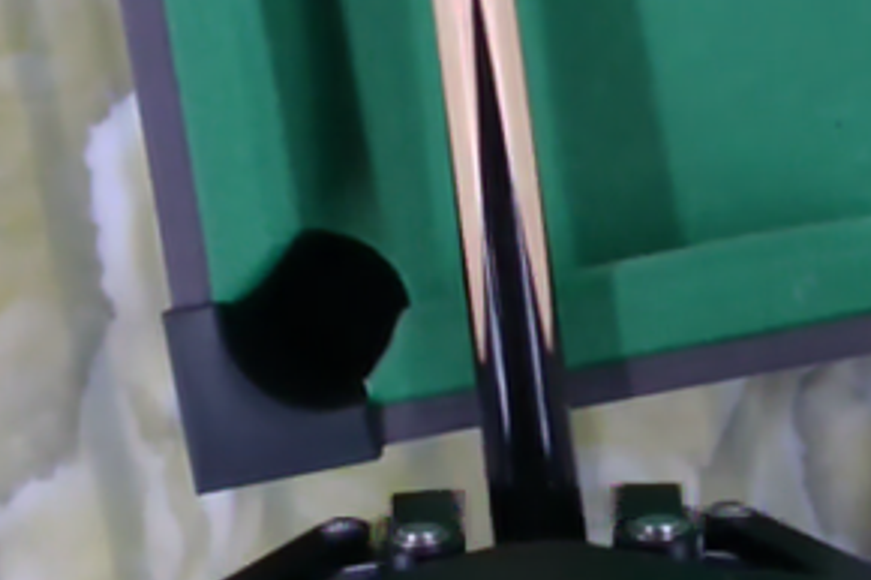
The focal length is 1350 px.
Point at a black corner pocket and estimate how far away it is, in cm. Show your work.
Pixel: (313, 323)
Endpoints: (260, 385), (388, 263)
Size in pixels = sqrt((388 - 260)^2 + (385 - 263)^2) = 177 px
Physical size: about 3.9 cm
Distance = focal length * physical size / size in pixels = 1350 * 3.9 / 177 = 29.7 cm
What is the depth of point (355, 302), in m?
0.296
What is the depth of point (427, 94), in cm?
29.6
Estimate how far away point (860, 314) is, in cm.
27.8
